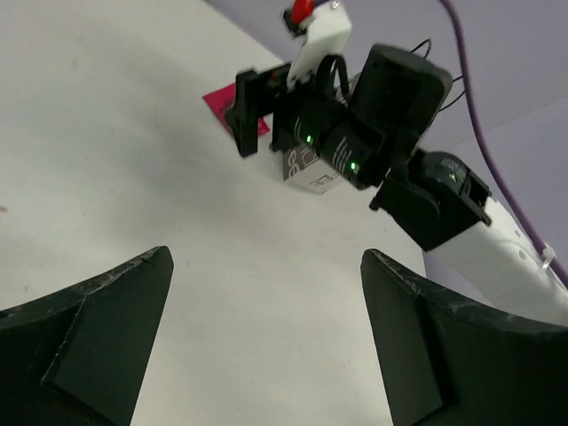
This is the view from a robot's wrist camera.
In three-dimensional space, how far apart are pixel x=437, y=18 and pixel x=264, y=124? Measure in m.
0.394 meters
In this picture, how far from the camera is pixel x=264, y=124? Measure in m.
0.641 meters
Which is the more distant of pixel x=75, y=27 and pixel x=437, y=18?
pixel x=437, y=18
